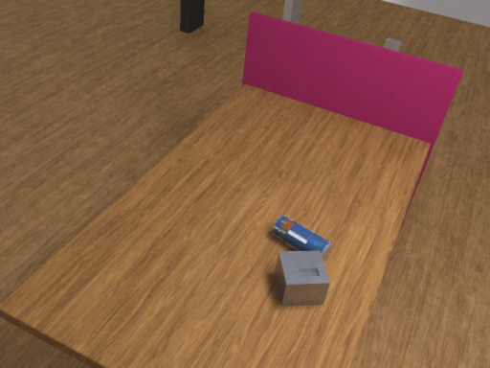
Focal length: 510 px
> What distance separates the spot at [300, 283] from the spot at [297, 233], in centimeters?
16 centimeters.
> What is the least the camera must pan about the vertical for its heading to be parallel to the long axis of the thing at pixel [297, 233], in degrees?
56 deg.
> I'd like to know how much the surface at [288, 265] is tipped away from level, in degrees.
1 deg.
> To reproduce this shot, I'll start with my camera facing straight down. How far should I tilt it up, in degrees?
51 deg.
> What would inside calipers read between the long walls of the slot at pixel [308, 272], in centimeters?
2 centimeters.
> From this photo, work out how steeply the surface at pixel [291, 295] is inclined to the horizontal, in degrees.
90 deg.
